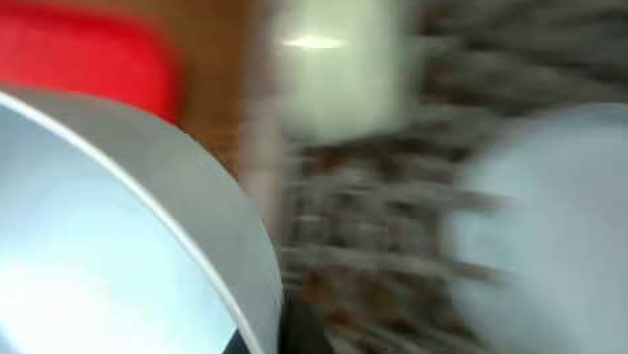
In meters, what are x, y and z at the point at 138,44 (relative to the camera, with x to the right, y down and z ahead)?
(-0.148, -0.111, 0.348)

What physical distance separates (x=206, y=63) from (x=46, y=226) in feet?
0.872

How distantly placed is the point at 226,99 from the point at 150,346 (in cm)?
26.6

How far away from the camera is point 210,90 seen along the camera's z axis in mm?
365

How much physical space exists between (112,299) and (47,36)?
284 mm

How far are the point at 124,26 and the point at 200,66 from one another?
0.071 m

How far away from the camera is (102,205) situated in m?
0.129

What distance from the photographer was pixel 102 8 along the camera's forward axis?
34.3 cm

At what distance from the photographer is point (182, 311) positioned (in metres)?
0.132

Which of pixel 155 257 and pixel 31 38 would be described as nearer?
pixel 155 257

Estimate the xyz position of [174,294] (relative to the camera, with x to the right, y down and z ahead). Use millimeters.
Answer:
(-43, 36, 132)

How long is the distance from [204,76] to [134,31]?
0.229ft

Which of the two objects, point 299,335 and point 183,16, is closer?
point 299,335

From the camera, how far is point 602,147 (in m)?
0.308

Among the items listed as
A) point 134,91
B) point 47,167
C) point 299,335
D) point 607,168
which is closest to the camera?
point 299,335

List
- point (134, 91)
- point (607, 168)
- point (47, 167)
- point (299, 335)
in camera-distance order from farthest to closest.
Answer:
point (134, 91), point (607, 168), point (47, 167), point (299, 335)

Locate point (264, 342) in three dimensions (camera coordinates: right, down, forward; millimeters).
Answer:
(-8, 26, 68)

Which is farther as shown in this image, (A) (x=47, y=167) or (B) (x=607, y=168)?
(B) (x=607, y=168)

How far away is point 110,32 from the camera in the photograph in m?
0.341

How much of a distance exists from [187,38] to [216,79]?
45 mm

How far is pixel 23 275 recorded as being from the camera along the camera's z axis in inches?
5.10

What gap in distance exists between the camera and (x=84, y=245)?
0.428ft

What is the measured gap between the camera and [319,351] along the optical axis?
0.069 m
